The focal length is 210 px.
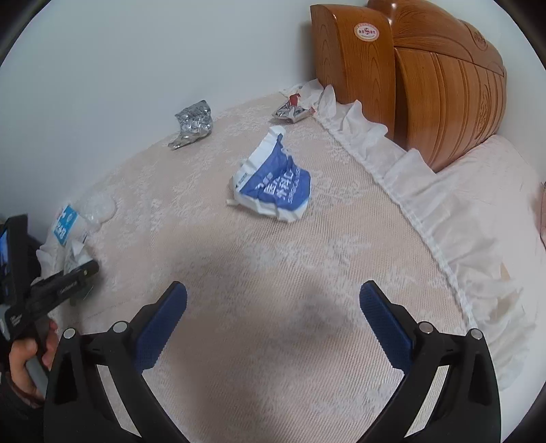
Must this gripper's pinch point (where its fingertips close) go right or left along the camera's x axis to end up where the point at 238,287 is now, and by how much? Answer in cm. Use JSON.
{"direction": "left", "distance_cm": 3.2}

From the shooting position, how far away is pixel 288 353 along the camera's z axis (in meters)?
0.15

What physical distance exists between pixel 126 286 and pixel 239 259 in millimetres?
150

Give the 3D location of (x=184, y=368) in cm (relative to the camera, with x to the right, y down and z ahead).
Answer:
(-8.1, 13.2, 14.8)

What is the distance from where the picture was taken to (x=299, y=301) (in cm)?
16.8

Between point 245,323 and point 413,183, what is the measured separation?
232mm

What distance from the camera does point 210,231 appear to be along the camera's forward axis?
0.22m

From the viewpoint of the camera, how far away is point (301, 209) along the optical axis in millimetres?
198

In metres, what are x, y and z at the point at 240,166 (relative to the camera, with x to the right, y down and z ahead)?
(-0.042, -0.077, 0.266)

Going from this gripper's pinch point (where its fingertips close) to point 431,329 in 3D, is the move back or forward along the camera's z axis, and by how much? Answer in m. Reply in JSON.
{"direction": "back", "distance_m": 0.070}

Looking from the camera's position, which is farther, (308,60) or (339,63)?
(308,60)

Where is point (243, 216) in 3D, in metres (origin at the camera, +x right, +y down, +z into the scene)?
(-0.031, -0.009, 0.224)

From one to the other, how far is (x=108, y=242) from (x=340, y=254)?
1.016 ft

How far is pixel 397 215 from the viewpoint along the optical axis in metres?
0.19

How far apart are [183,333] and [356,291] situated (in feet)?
0.53

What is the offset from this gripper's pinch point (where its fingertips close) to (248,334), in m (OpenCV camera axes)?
(-0.021, 0.056, 0.031)

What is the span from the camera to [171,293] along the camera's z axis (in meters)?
0.09

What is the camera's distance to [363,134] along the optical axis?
25.5 cm

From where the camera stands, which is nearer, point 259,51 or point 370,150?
point 370,150

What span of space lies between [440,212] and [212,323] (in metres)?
0.26

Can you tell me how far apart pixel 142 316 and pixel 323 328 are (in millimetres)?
134

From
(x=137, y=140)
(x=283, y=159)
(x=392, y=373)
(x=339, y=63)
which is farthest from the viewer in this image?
(x=137, y=140)

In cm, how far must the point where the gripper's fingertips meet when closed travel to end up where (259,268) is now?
6.2

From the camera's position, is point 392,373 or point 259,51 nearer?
point 392,373

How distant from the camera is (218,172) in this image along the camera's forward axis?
0.874 feet

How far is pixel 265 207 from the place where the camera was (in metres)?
0.20

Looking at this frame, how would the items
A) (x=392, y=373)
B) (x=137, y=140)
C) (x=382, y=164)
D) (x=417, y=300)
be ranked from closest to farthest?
(x=392, y=373), (x=417, y=300), (x=382, y=164), (x=137, y=140)
